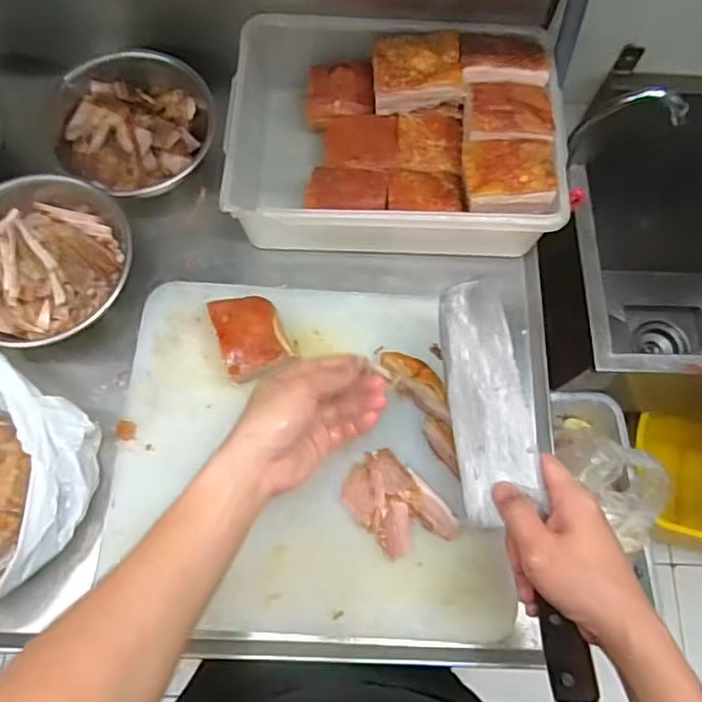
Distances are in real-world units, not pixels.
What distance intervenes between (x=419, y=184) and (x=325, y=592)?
0.437m

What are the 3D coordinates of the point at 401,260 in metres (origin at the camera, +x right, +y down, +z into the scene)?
(0.061, -0.109, 0.709)

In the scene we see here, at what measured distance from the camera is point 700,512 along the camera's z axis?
1429 mm

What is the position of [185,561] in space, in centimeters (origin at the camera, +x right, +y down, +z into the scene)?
(-11.0, 14.0, 39.4)

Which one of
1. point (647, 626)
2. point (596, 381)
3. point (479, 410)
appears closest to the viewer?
point (647, 626)

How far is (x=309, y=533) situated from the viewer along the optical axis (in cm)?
56.1

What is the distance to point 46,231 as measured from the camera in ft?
2.019

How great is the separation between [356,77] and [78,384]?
0.474 m

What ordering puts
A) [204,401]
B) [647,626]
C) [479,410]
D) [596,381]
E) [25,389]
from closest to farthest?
1. [647,626]
2. [479,410]
3. [25,389]
4. [204,401]
5. [596,381]

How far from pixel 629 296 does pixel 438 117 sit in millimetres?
776

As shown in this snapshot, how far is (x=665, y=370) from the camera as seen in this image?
0.807 meters

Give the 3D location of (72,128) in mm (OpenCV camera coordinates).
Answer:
(-315, -251, 668)

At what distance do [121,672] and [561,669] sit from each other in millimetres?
302

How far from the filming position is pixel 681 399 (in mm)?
1427

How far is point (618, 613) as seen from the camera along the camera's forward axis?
0.388 m

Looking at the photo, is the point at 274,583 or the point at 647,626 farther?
the point at 274,583

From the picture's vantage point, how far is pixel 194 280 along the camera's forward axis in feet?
2.200

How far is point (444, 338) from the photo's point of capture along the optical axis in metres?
0.516

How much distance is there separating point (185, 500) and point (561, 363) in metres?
0.737

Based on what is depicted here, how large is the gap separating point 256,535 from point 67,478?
182 millimetres

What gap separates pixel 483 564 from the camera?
0.563 m

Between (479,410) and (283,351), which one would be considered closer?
(479,410)

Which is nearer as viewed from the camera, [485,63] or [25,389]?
[25,389]
